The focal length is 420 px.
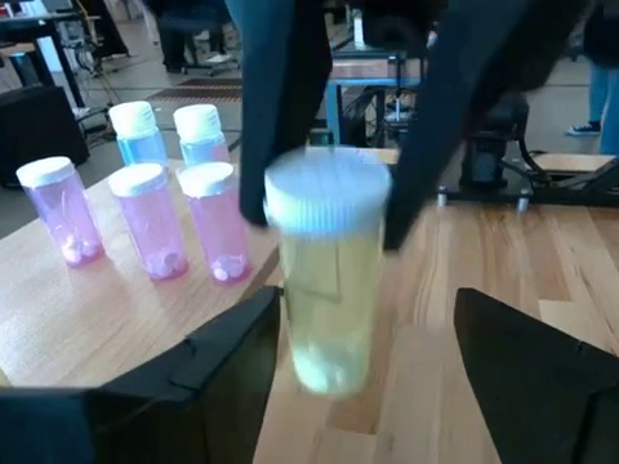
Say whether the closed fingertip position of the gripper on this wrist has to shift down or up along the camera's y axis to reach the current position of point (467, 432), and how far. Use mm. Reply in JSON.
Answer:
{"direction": "down", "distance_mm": 123}

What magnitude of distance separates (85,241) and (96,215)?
0.195 feet

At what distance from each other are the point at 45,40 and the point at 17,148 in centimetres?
155.3

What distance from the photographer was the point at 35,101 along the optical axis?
9.645 ft

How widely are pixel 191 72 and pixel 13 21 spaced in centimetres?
197.2

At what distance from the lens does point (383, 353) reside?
0.359 meters

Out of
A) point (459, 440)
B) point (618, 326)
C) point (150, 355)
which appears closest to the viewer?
point (150, 355)

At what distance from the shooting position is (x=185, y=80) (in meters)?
5.043

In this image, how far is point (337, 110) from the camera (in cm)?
163.6

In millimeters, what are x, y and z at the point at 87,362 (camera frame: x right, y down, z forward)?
(-99, 59, 192)

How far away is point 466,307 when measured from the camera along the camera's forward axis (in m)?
0.097

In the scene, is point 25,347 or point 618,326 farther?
point 618,326

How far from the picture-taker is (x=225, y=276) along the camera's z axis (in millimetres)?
226

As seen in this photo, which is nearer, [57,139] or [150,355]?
[150,355]

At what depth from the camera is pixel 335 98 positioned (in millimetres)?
1612

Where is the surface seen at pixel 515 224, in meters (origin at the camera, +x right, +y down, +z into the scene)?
(0.259, -0.009, 0.507)

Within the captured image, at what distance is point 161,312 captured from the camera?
8.50 inches

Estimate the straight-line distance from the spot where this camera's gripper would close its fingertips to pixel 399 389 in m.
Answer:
0.247

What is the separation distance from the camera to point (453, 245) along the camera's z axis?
485 mm

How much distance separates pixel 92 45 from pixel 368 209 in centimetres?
545.5

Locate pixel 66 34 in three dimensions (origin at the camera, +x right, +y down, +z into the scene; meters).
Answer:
(-2.320, -1.897, 4.149)

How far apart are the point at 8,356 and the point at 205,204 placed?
0.378 feet

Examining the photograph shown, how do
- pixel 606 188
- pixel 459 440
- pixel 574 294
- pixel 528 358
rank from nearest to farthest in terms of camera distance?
pixel 528 358 < pixel 459 440 < pixel 574 294 < pixel 606 188

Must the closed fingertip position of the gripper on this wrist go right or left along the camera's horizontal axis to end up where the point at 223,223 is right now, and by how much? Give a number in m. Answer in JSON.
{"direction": "left", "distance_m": 0.059}

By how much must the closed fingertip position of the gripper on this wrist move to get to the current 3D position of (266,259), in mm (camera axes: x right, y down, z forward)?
(-42, -4, 138)

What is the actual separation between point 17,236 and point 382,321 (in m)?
0.298

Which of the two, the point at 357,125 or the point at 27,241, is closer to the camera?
the point at 27,241
